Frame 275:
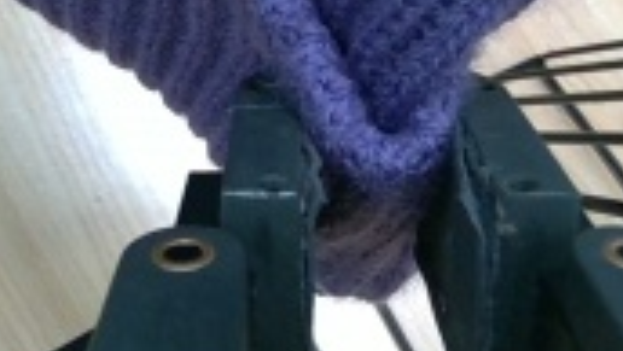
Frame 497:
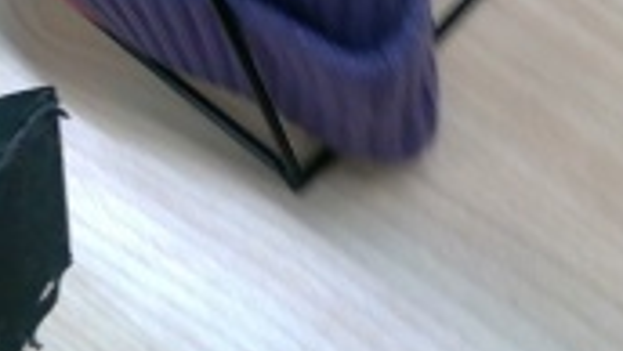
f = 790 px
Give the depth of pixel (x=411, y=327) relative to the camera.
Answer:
Looks like 208 mm.
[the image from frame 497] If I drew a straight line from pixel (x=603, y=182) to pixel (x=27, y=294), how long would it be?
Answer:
Best guess: 182 mm.
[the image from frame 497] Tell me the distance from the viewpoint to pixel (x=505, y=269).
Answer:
It's 216 mm away.
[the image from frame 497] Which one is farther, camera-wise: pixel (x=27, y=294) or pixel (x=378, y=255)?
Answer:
Probably pixel (x=378, y=255).
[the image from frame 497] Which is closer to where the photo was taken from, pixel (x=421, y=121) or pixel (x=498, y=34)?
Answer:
Pixel (x=421, y=121), it seems.
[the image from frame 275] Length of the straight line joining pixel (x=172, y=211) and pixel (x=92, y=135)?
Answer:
The distance is about 48 mm.
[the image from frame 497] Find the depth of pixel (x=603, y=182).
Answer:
Roughly 228 mm.
